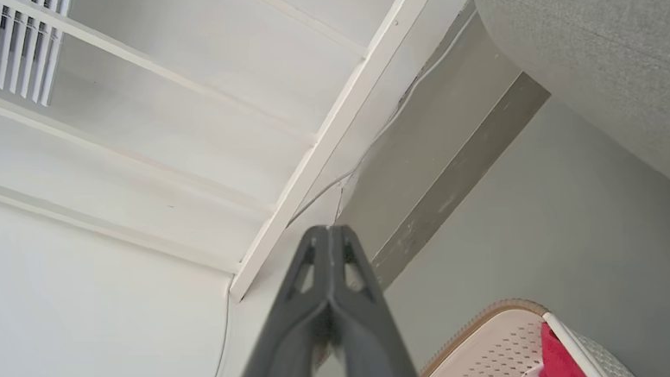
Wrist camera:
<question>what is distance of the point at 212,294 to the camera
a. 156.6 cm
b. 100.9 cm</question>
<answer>b</answer>
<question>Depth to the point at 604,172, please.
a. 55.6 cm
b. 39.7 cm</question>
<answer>a</answer>
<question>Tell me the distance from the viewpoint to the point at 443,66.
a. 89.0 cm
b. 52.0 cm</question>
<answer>a</answer>
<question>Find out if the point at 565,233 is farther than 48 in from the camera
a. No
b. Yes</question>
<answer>a</answer>
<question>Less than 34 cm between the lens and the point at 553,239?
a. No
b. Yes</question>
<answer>a</answer>
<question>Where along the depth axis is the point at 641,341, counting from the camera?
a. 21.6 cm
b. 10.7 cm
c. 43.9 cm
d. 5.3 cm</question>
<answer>c</answer>
